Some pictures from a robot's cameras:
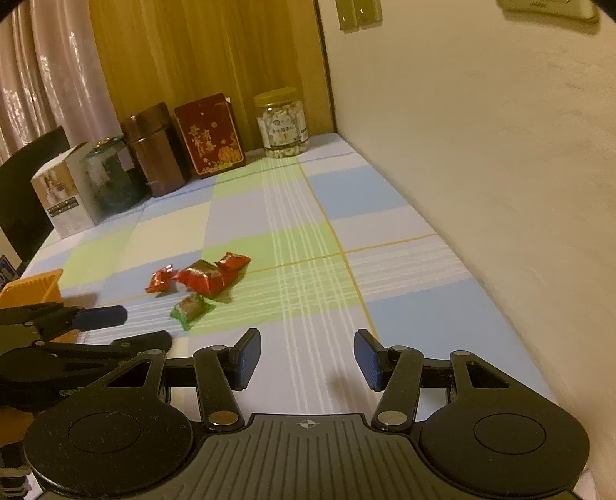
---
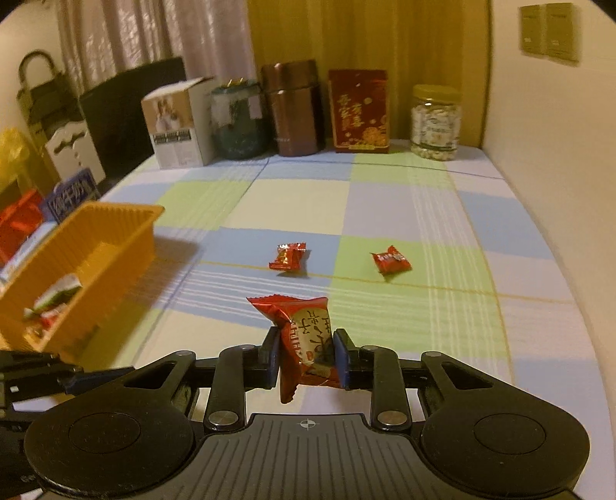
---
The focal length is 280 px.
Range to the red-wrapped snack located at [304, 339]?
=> 12.4 cm
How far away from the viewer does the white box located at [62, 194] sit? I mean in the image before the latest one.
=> 46.5 cm
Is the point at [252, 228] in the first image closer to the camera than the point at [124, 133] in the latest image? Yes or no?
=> yes
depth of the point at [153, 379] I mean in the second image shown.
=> 7.3 cm
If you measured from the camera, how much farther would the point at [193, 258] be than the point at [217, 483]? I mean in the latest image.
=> 31.1 cm
